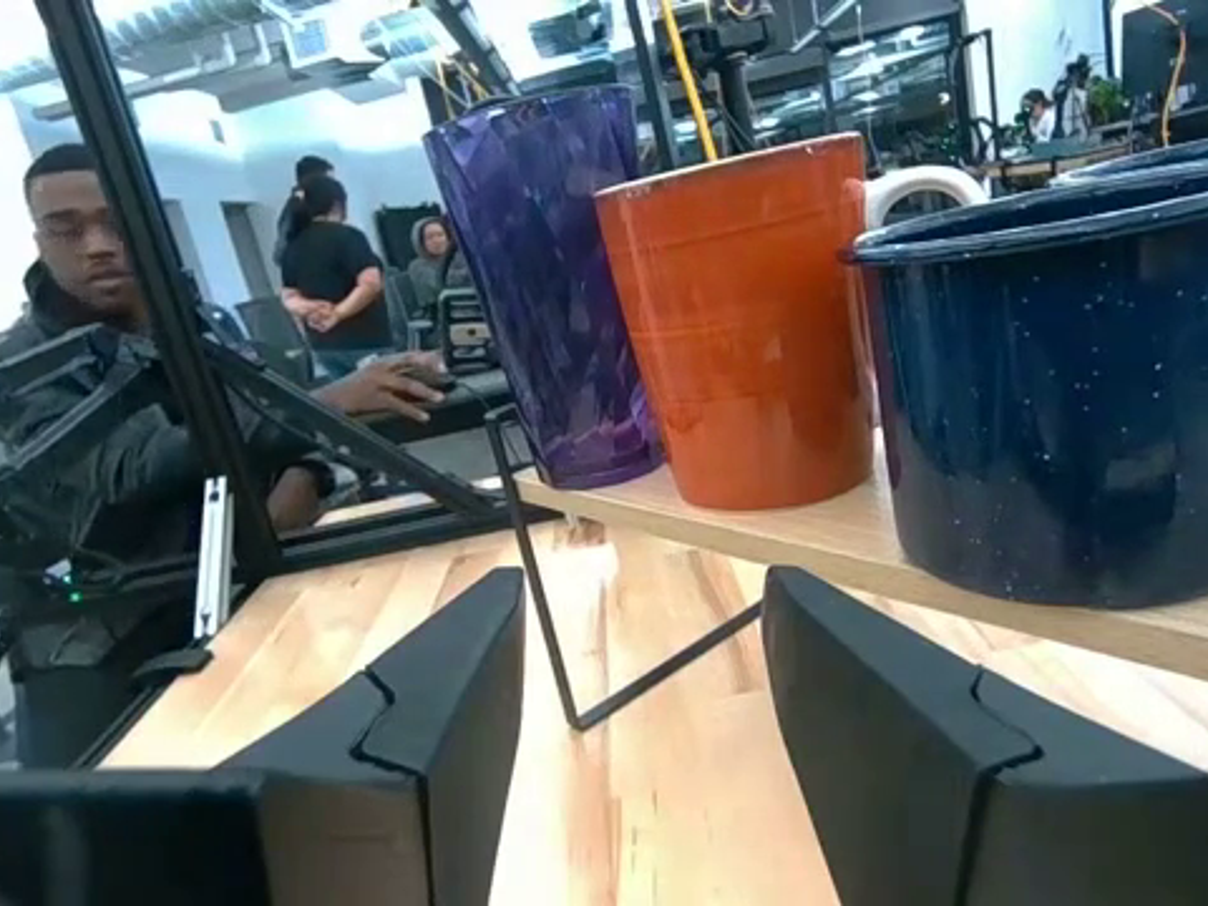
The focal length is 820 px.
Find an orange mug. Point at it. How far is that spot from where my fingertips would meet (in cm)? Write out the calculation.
Where the fingertips would meet: at (662, 596), depth ≈ 10.9 cm
Orange mug: at (728, 230), depth ≈ 26.0 cm
Forward = object depth − fingertip depth = 26.0 − 10.9 = 15.1 cm
Right of the fingertips ≈ 3.6 cm
Down from the fingertips ≈ -9.1 cm
Distance = √(forward² + right² + down²) = √(15.1² + 3.6² + (-9.1)²) = 18.0 cm
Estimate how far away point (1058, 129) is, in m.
3.829
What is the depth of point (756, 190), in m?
0.256
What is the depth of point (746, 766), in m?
0.394
